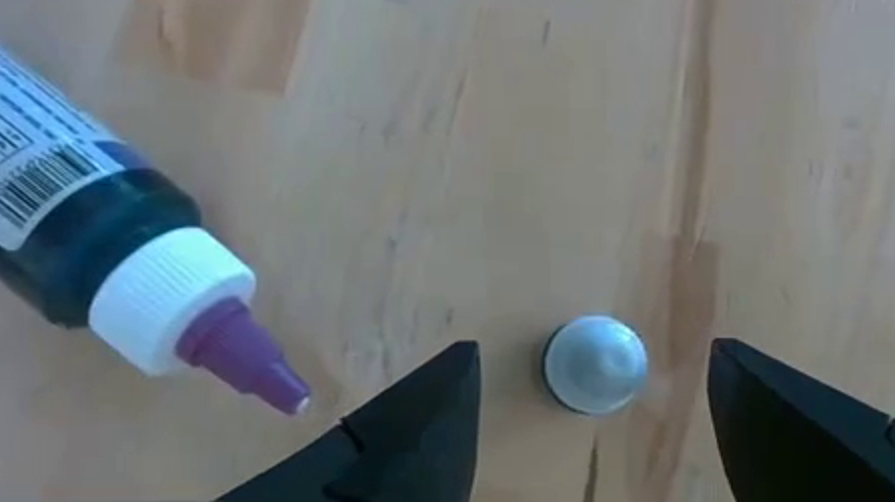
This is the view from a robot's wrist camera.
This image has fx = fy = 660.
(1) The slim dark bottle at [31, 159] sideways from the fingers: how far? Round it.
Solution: left 10 cm
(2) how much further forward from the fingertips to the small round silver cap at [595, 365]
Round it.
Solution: 3 cm
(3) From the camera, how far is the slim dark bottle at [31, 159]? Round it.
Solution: 12 cm
